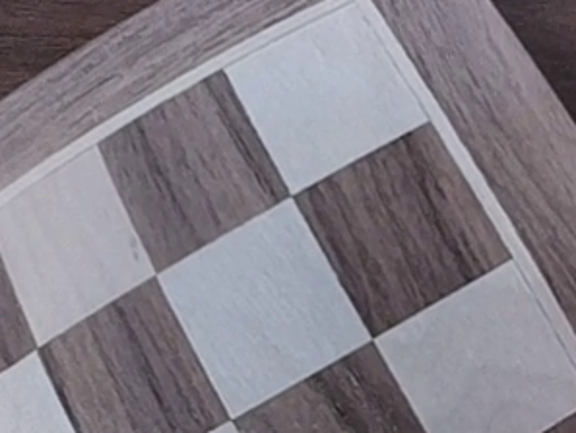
(1) Depth reading at the spot at (x=353, y=115) in m? No need to be exact. Answer in a sentence.
Solution: The spot at (x=353, y=115) sits 0.13 m from the camera.
(2) Let me know the depth of the spot at (x=402, y=86). Measure in m. No need to be exact. Answer in a sentence.
Solution: From the viewpoint of this photo, the spot at (x=402, y=86) is 0.12 m away.
(3) Range to the spot at (x=264, y=156) in m? No need to be exact. Answer in a sentence.
Solution: The spot at (x=264, y=156) is at a depth of 0.13 m.
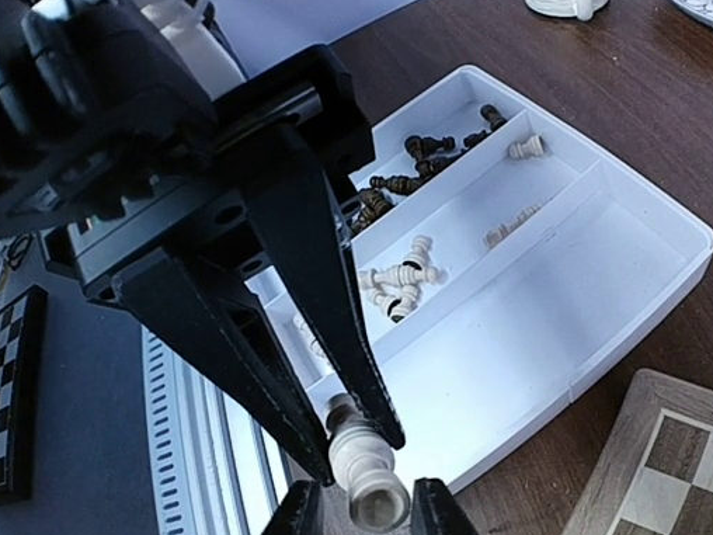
(4) Depth reading at the spot at (x=675, y=406) in m? No need to be exact. Answer in a sentence.
Solution: The spot at (x=675, y=406) sits 0.22 m from the camera.
(5) Let me know the depth of the spot at (x=285, y=409). Measure in m. No need to be exact. Answer in a sentence.
Solution: From the viewpoint of this photo, the spot at (x=285, y=409) is 0.12 m away.
(6) Range to the spot at (x=56, y=343) in m? No need to be exact. Answer in a sentence.
Solution: The spot at (x=56, y=343) is at a depth of 0.50 m.
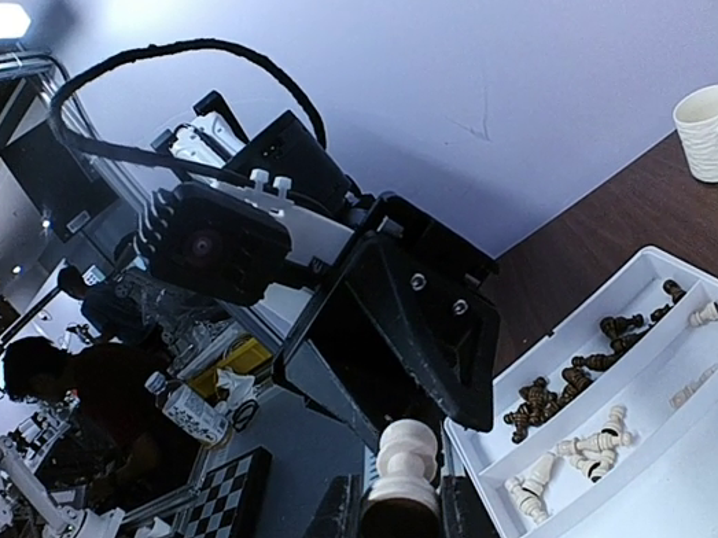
(7) Depth reading at the spot at (x=271, y=332) in m? No need to be exact. Answer in a sentence.
Solution: The spot at (x=271, y=332) sits 0.82 m from the camera.
(8) Let me know the depth of the spot at (x=391, y=162). Measure in m. No need to be exact. Answer in a sentence.
Solution: From the viewpoint of this photo, the spot at (x=391, y=162) is 0.68 m away.
(9) Range to the spot at (x=69, y=224) in m? No need to be exact. Answer in a sentence.
Solution: The spot at (x=69, y=224) is at a depth of 0.76 m.
